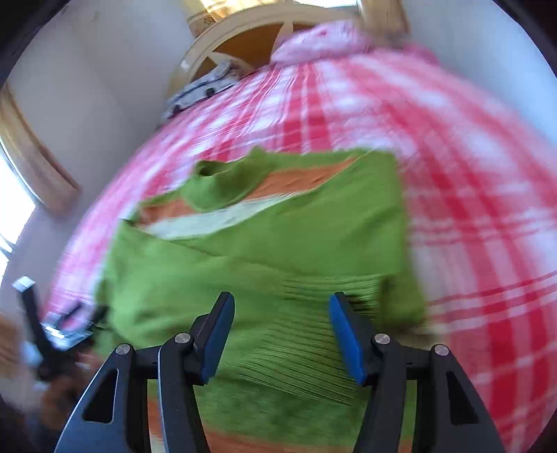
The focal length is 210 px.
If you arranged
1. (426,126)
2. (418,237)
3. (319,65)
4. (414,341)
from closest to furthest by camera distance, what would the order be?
(414,341) → (418,237) → (426,126) → (319,65)

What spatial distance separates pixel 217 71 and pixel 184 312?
146.4 cm

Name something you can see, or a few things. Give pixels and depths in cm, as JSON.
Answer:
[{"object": "sweater", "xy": [279, 244], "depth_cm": 16.8}]

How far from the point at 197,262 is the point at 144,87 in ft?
6.598

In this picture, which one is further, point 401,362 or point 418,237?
point 418,237

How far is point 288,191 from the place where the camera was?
8.42 inches

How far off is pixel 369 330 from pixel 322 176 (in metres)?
0.166

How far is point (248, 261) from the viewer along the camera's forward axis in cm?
16.8

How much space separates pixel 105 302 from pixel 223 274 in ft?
0.723

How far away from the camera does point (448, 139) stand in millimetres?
185

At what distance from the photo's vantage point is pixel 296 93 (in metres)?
0.447

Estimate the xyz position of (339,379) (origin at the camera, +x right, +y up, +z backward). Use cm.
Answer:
(3.2, -7.5, -9.4)

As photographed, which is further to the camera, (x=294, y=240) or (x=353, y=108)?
(x=353, y=108)

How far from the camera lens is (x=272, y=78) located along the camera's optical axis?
0.733 metres

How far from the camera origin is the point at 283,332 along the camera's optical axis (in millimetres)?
123

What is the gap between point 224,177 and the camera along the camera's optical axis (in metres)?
0.242

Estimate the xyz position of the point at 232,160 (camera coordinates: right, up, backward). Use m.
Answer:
(-0.075, 0.124, -0.311)

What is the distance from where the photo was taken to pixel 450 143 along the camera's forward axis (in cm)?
18.1
